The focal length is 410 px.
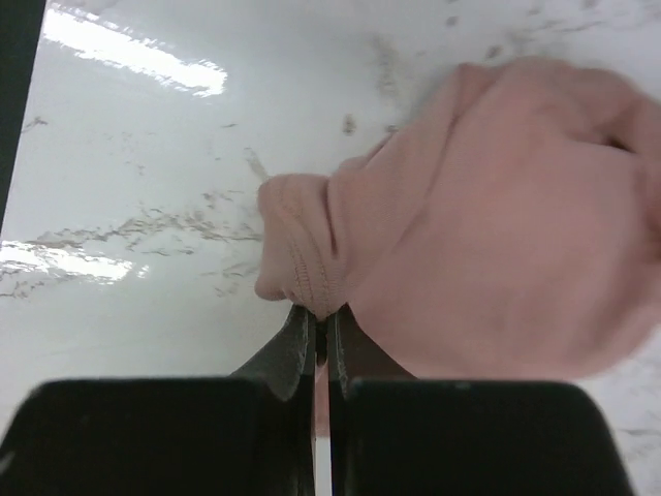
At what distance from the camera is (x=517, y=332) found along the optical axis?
245mm

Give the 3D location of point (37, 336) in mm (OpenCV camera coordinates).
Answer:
(-129, 39, 178)

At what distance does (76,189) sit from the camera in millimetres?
174

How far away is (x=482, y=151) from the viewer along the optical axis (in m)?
0.212

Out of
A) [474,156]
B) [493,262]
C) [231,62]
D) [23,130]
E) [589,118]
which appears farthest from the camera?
[589,118]

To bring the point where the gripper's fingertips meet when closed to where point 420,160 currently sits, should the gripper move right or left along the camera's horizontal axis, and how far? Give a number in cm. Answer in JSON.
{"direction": "right", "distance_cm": 4.7}

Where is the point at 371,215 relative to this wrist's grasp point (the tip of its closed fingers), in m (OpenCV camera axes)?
(0.021, -0.035, 0.030)

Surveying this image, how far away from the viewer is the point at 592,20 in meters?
0.261

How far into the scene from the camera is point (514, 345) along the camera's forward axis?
0.814ft

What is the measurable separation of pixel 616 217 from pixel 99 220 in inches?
11.86

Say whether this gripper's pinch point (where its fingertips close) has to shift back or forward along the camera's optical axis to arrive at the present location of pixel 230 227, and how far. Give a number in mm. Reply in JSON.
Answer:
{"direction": "forward", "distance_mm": 51}

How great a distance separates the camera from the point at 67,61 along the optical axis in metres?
0.165

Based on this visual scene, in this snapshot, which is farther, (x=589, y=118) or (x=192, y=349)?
(x=589, y=118)

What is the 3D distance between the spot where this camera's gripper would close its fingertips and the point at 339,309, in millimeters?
22

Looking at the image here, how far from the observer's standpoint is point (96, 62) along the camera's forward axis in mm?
168

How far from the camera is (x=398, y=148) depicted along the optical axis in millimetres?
196

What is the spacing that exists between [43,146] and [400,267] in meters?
0.172

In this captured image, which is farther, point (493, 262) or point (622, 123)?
point (622, 123)

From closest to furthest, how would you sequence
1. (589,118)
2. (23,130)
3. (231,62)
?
(23,130), (231,62), (589,118)

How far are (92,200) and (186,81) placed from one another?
0.068 meters

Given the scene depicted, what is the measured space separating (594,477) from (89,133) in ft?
0.653

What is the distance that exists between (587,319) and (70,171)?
11.97 inches

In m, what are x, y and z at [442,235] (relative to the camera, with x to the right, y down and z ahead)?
(0.062, -0.008, 0.220)

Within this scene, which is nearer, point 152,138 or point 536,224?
point 152,138

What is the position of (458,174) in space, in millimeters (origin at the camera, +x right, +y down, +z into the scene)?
(67, -39, 210)

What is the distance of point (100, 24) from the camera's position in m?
0.167

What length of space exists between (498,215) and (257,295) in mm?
140
